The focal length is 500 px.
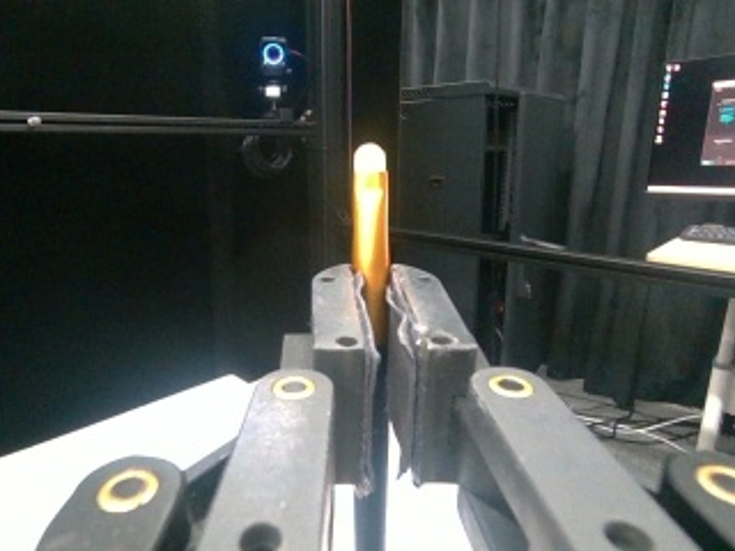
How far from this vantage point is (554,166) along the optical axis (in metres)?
1.839

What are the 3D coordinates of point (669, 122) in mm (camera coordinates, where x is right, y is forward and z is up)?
(821, 1426, 418)

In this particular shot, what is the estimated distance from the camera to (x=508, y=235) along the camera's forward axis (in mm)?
1626

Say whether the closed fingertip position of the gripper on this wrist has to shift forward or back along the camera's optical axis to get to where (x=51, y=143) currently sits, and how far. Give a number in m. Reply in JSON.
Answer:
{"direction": "forward", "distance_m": 0.923}

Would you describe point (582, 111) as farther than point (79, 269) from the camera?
Yes

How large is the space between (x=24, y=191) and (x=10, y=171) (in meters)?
0.049

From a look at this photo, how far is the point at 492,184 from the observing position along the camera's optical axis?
1577mm

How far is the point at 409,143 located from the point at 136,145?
822 millimetres

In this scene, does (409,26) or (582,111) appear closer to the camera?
(582,111)

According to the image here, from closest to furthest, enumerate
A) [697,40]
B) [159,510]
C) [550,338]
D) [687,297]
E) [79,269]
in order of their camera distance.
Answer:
[159,510], [79,269], [697,40], [687,297], [550,338]

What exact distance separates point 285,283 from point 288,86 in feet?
1.917

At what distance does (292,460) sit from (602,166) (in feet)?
6.986

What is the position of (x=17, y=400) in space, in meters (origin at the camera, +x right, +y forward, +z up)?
(-0.814, 1.093, -0.292)

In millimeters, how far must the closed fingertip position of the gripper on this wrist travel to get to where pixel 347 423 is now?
40

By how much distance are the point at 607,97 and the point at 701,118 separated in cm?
54.6

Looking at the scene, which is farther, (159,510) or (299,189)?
(299,189)

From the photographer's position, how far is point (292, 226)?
1.540 metres

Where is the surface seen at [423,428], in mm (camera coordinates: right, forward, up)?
(8, 76, -23)

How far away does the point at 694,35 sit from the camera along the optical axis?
168.6cm

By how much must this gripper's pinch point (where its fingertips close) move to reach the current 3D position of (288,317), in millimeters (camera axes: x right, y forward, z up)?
(-256, 1474, -129)

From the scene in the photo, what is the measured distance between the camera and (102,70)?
107.6 cm

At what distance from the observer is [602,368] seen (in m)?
2.054

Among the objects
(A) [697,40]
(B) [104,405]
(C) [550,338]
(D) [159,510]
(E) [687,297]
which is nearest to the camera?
(D) [159,510]

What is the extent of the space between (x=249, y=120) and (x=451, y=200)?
0.656 m

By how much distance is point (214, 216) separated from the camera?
1353 millimetres

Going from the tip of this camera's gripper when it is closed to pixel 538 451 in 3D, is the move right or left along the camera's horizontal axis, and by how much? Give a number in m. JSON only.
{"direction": "right", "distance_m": 0.019}

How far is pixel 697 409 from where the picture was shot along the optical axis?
1.930 meters
